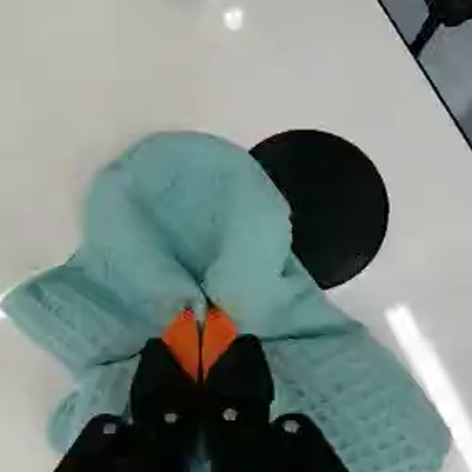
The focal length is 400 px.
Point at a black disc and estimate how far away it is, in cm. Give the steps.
Pixel: (329, 212)
Edges: (301, 130), (362, 271)
Size in the image = sqrt((362 - 301)^2 + (271 - 130)^2) = 154 px
True size: about 8.5 cm
Distance = focal length * true size / size in the image = 400 * 8.5 / 154 = 22.1 cm
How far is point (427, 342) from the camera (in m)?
0.21
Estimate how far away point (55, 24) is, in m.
0.24
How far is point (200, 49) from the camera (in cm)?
23.3
